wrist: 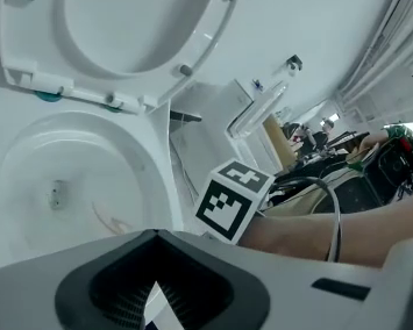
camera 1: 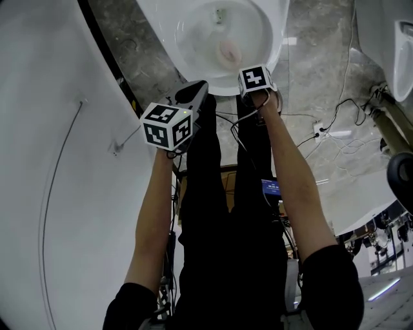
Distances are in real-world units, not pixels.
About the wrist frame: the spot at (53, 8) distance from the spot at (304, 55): 192.5 centimetres
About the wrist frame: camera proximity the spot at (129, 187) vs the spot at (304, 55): the spot at (129, 187)
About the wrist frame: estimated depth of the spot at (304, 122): 353.8 centimetres
